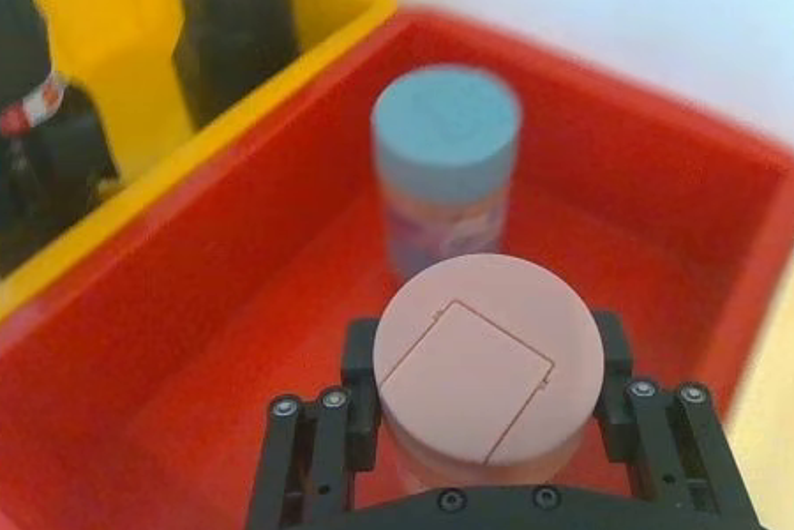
Depth comparison between the pink-lidded jar @ <489, 380> and the blue-lidded jar @ <445, 166>: which is farther?

blue-lidded jar

Width of the pink-lidded jar @ <489, 380> greater than 1 inch?

yes

